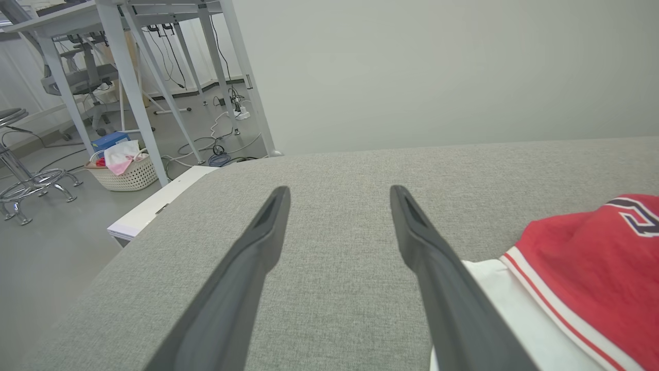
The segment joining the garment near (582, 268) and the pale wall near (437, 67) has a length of 47.9 centimetres.
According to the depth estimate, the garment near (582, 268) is 16.3 centimetres from the camera.
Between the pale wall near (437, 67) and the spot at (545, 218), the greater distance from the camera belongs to the pale wall near (437, 67).
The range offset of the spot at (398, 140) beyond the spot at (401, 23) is 14.7 centimetres.
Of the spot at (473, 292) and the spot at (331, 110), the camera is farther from the spot at (331, 110).
